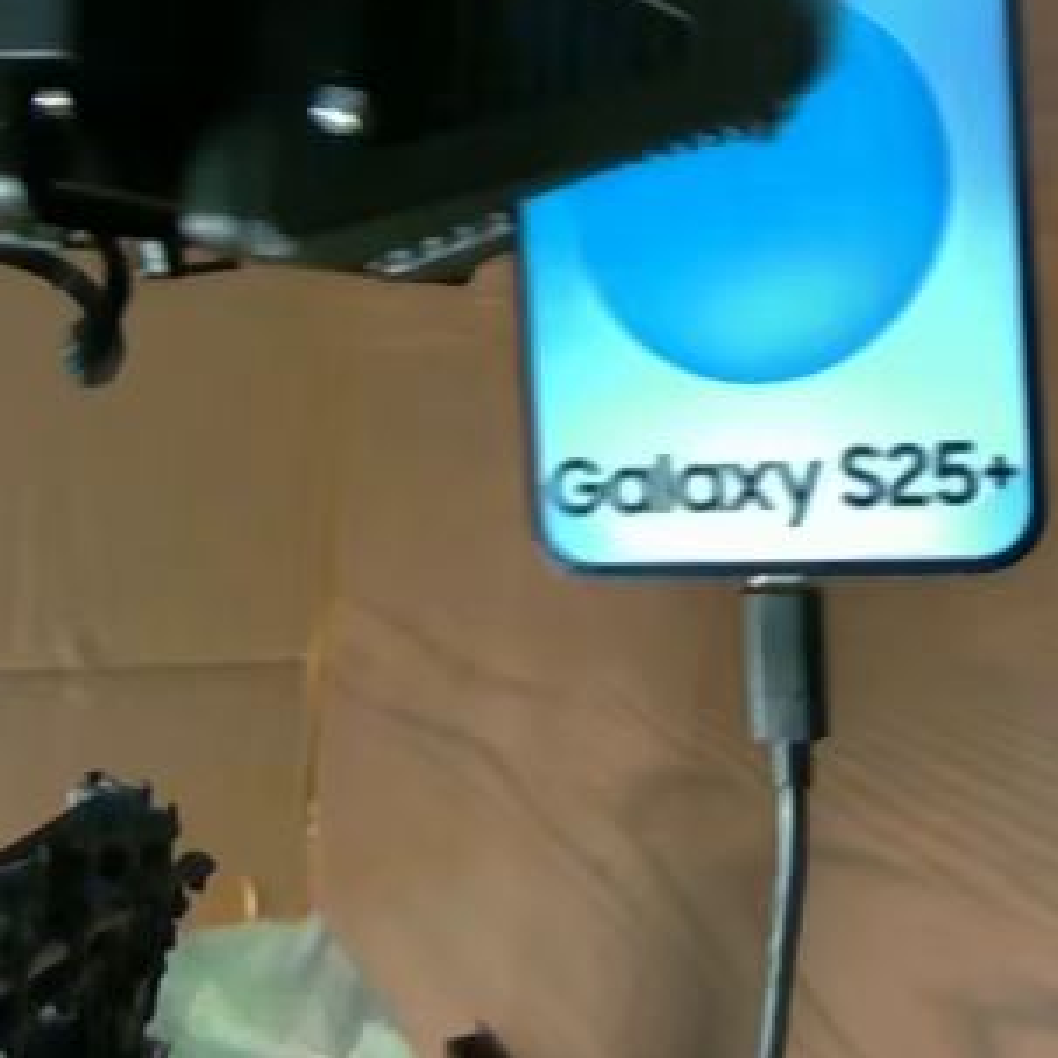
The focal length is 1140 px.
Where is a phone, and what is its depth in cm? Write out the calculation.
Location: (780, 281)
Edge pixels: (530, 204), (1022, 179)
Size in the image = sqrt((1022 - 530)^2 + (204 - 179)^2) = 493 px
True size ≈ 7.1 cm
Distance = focal length * true size / size in the image = 1140 * 7.1 / 493 = 16.4 cm
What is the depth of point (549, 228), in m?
0.171
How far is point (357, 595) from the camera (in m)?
0.858
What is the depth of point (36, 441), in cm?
81.1
